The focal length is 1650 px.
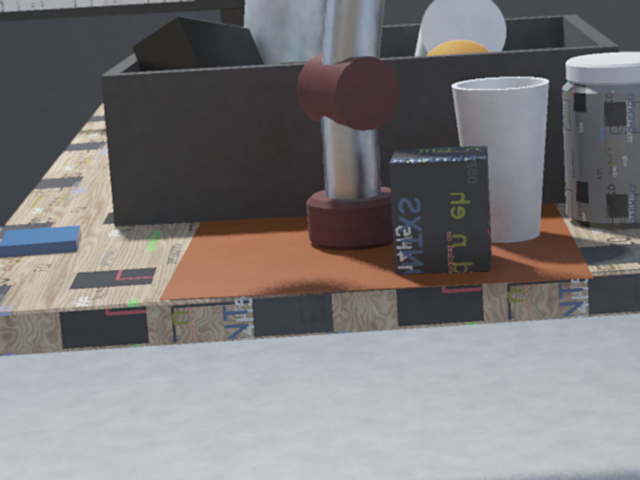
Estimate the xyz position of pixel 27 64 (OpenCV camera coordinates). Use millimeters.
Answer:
(-952, -572, 5365)

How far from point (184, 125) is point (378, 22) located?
0.677 ft

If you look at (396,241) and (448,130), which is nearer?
(396,241)

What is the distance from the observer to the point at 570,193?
1200 mm

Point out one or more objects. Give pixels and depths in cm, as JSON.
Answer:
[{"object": "cup", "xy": [508, 147], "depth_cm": 114.1}]

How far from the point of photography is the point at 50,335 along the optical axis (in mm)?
1061

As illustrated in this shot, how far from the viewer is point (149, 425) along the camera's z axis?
3420 mm

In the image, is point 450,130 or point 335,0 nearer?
point 335,0

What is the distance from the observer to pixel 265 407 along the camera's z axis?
3489mm

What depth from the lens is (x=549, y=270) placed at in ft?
3.52

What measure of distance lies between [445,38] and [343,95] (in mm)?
296

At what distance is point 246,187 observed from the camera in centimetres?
129.6

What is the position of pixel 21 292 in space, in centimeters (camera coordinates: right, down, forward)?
(-20.1, 3.5, 110.7)

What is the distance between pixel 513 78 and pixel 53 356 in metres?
2.93

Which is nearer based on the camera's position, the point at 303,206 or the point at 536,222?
the point at 536,222

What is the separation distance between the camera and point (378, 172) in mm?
1179

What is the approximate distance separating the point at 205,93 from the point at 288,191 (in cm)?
10.0

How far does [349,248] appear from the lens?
3.825 ft
